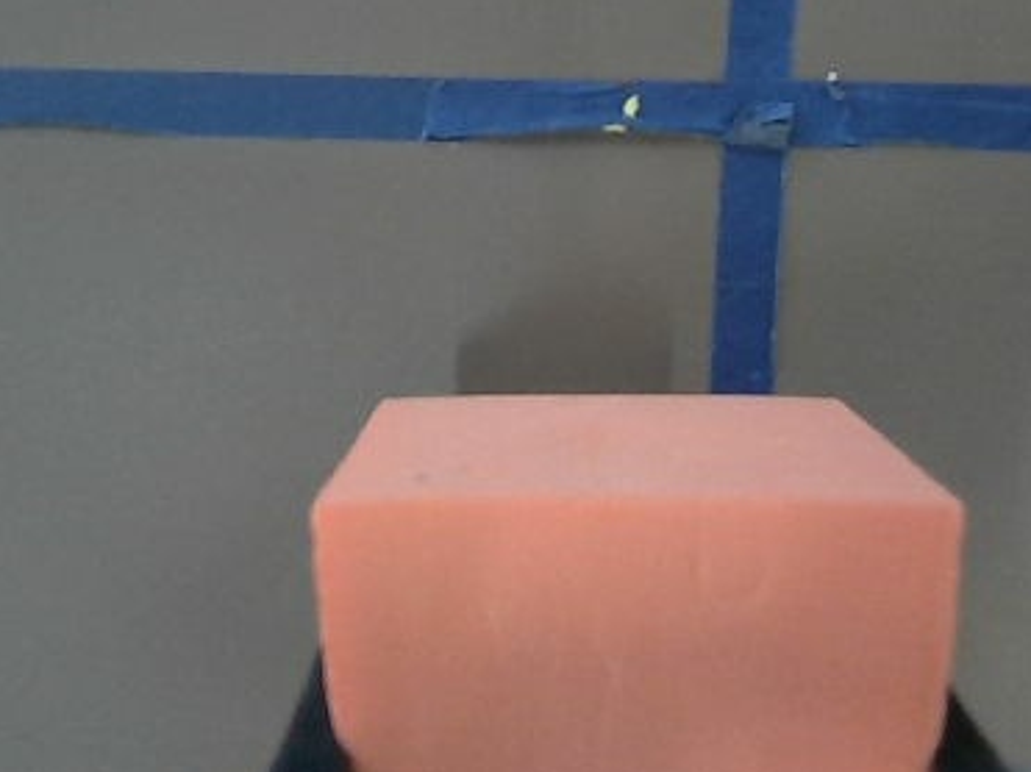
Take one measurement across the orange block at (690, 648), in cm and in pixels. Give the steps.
Real size ≈ 6.1 cm
Edges: (326, 648), (951, 648)
Size in the image = 951 - 326 = 625 px
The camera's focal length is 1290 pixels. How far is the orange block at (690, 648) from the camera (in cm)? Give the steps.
Depth = focal length · real size / size in the image = 1290 · 6.1 / 625 = 12.6 cm
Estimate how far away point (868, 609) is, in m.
0.12
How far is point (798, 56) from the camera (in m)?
0.20
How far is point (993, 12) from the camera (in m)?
0.20
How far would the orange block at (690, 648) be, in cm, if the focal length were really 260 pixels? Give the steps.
Depth = focal length · real size / size in the image = 260 · 6.1 / 625 = 2.5 cm
